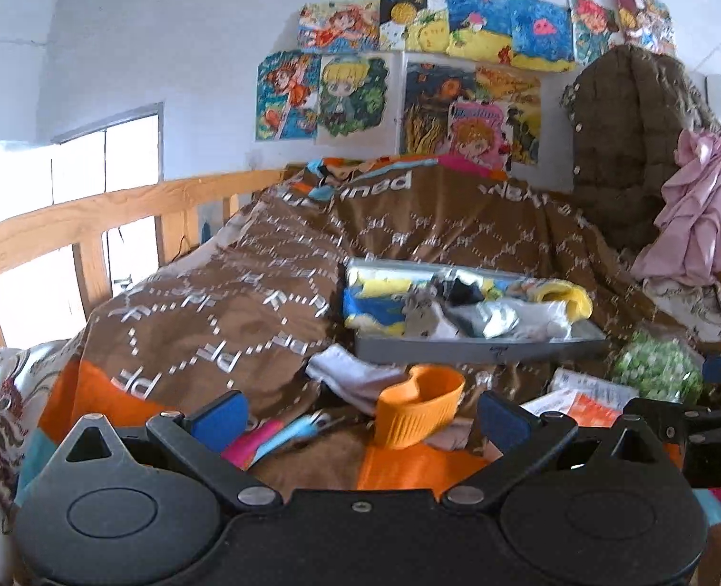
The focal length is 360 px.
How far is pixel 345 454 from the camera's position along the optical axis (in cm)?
24.0

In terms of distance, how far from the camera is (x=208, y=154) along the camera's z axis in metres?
1.325

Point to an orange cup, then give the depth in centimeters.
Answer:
[418, 408], 25.1 centimeters

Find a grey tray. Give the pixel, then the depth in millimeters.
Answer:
[477,349], 394 millimeters

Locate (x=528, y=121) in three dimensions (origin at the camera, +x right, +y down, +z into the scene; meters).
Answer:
(0.628, -0.653, 1.125)

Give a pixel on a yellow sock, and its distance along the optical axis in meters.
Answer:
(565, 299), 0.424 meters

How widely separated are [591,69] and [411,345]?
42.94 inches

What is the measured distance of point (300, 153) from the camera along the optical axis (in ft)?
4.212

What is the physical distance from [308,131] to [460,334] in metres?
1.115

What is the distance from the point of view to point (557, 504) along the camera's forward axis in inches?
1.95

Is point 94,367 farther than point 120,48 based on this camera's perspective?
No

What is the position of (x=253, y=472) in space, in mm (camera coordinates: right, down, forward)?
(-71, 117, 206)

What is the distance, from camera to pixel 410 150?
1.229 metres

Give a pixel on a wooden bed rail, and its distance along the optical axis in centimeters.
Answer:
[97,228], 37.4 centimeters

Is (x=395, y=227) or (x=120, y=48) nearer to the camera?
(x=395, y=227)

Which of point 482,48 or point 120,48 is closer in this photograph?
point 482,48

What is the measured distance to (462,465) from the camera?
0.243m

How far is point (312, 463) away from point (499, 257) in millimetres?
609

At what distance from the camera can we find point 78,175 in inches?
57.03

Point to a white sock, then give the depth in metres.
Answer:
(354, 375), 0.309 metres

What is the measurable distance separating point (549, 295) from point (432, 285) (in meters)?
0.170

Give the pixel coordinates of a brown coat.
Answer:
[629, 137]

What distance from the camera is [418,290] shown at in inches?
19.22
